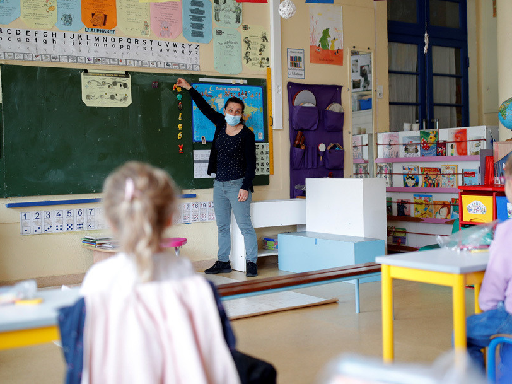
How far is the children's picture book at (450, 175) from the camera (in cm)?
616.4
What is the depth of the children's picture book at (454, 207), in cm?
615.2
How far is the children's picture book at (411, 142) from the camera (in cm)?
657.0
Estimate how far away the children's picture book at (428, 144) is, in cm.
635.5
